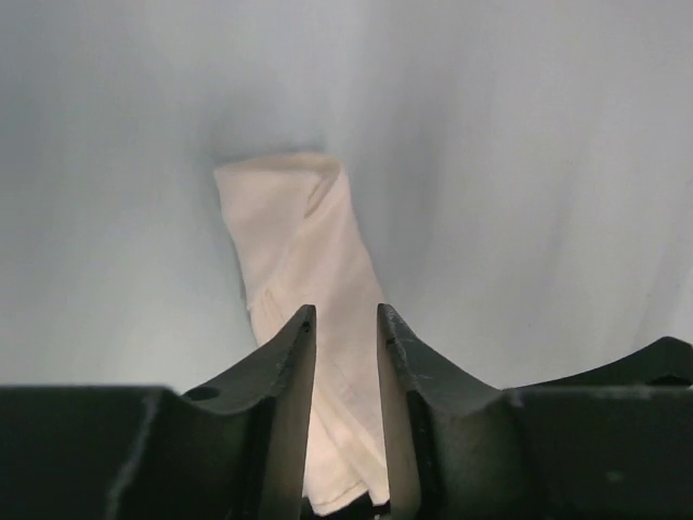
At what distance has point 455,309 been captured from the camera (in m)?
0.350

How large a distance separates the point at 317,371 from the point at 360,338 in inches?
1.51

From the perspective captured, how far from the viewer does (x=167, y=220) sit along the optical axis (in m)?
0.225

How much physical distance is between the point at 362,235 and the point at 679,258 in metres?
0.457

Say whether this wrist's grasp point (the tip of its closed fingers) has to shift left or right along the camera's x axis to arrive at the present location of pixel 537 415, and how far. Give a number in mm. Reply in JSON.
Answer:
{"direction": "right", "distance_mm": 17}

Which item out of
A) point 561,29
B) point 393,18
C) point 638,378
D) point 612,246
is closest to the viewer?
point 638,378

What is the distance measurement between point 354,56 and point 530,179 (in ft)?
0.617

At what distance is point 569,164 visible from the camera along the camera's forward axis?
37.0 cm

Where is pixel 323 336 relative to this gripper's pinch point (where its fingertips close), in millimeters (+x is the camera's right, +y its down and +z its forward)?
(-15, 37, 143)

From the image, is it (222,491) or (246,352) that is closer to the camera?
(222,491)

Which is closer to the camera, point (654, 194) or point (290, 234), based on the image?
point (290, 234)

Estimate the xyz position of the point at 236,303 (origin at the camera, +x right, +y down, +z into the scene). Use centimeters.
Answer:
(-6.8, 2.8, 25.7)

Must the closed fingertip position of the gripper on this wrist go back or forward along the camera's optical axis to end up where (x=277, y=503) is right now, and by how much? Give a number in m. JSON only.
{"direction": "back", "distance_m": 0.072}

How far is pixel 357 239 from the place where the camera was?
287mm

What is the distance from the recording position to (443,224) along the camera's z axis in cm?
32.0

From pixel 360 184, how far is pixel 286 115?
6.5 centimetres

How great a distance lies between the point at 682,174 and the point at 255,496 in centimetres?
57.1

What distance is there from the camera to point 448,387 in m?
0.077

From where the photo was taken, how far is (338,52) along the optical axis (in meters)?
0.246

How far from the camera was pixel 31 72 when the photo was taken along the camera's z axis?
182mm

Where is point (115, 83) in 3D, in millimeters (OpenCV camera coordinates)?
(-110, -82, 198)

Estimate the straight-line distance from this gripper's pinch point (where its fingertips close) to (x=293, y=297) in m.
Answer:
0.129

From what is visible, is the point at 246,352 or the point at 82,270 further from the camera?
the point at 246,352

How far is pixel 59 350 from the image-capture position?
8.51 inches

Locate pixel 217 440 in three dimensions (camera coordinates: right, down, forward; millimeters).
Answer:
(-15, 21, 47)

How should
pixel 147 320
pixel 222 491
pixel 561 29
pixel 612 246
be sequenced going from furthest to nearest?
pixel 612 246
pixel 561 29
pixel 147 320
pixel 222 491

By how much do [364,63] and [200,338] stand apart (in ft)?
0.637
